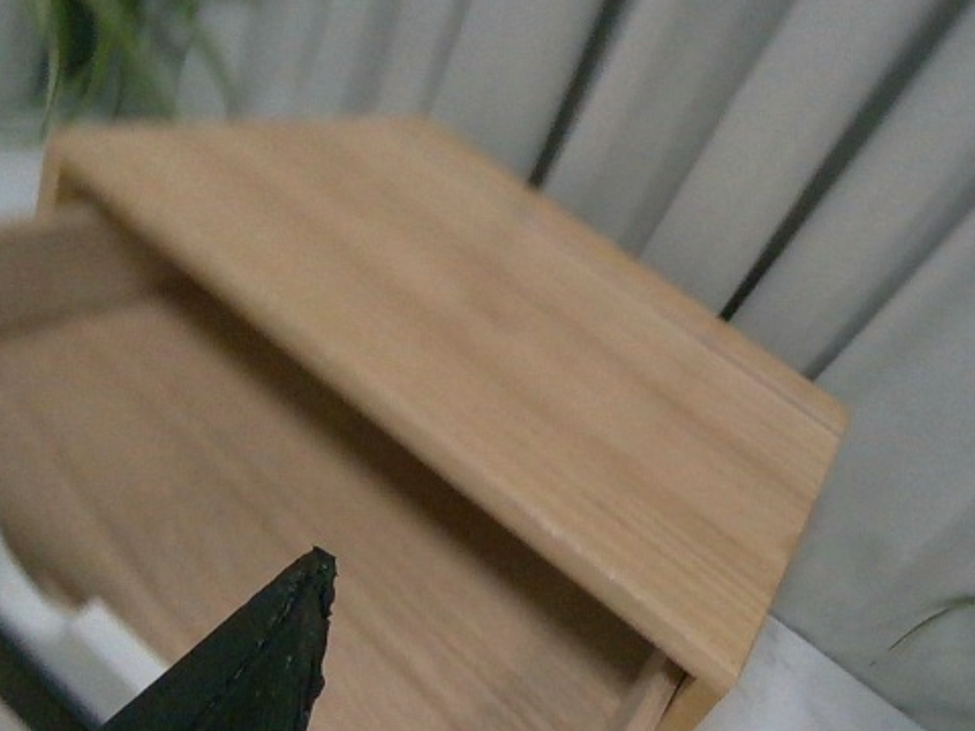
How far is it, along the gripper's heading, from the fingertips to the open drawer at (218, 474) in inches?
=> 7.9 in
Looking at the image, how far left or right of the fingertips is the open drawer at (218, 474) in inches?
=> left 6.1 in
